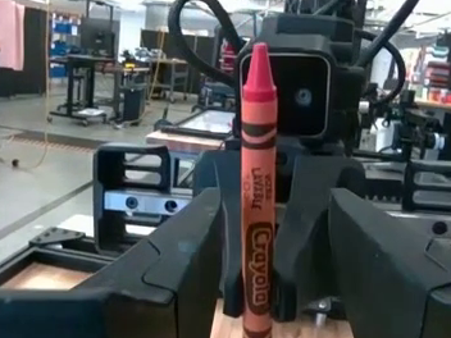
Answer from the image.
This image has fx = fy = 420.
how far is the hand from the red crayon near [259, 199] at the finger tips Approximately 1.0 cm
